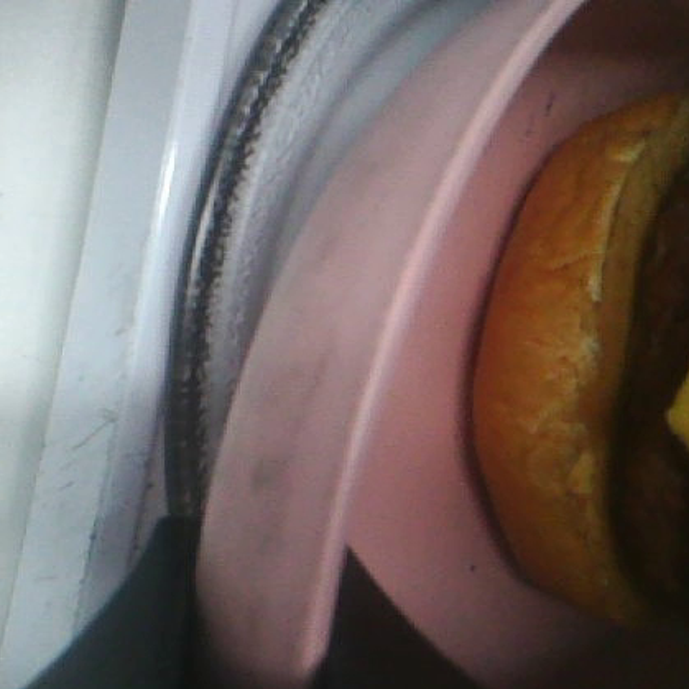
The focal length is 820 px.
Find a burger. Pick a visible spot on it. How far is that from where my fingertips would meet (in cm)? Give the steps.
Where the fingertips would meet: pixel (237, 576), depth ≈ 12.0 cm
Burger: pixel (619, 385), depth ≈ 12.4 cm
Ahead = object depth − fingertip depth = 12.4 − 12.0 = 0.4 cm
Right of the fingertips ≈ 5.7 cm
Down from the fingertips ≈ -2.8 cm
Distance = √(ahead² + right² + down²) = √(0.4² + 5.7² + (-2.8)²) = 6.4 cm
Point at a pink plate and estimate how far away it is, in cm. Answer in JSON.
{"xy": [344, 453], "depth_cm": 7.5}
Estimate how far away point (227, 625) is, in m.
0.08
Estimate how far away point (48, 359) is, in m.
0.18
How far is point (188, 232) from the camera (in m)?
0.14
